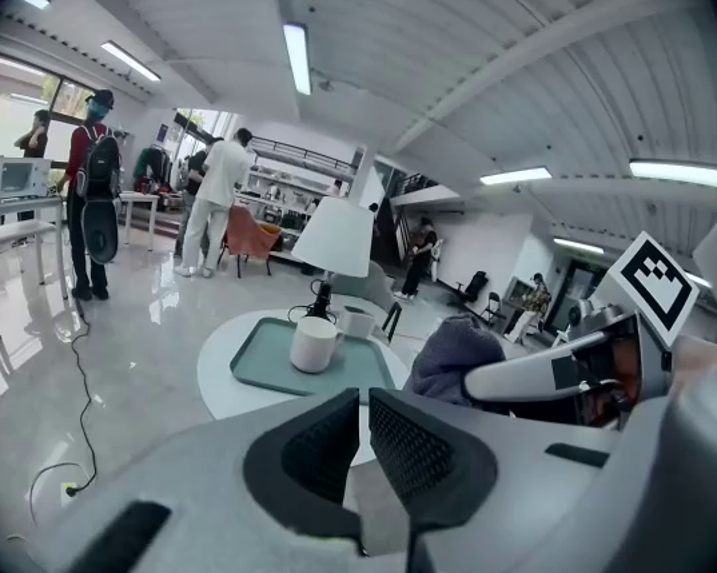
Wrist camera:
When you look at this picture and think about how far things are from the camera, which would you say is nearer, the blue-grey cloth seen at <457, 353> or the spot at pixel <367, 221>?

blue-grey cloth seen at <457, 353>

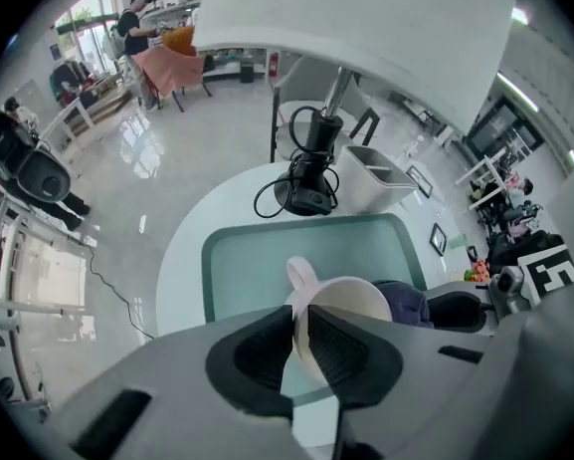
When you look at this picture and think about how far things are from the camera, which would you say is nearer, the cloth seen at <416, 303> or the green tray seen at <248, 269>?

cloth

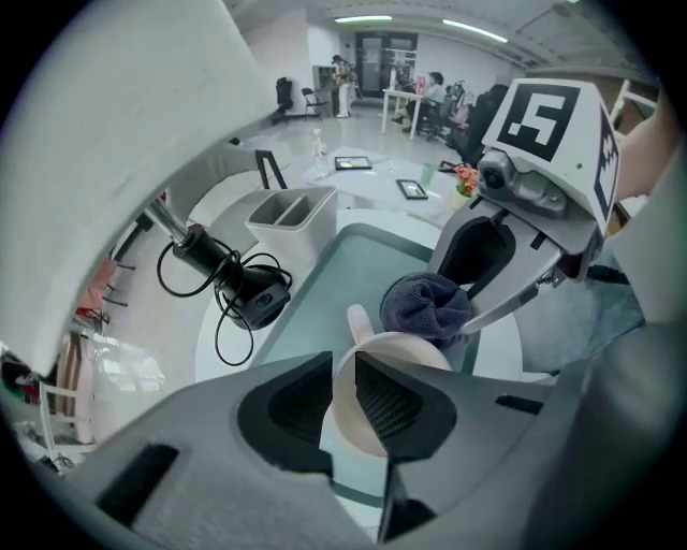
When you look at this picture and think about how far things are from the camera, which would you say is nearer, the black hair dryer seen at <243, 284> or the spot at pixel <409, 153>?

black hair dryer seen at <243, 284>

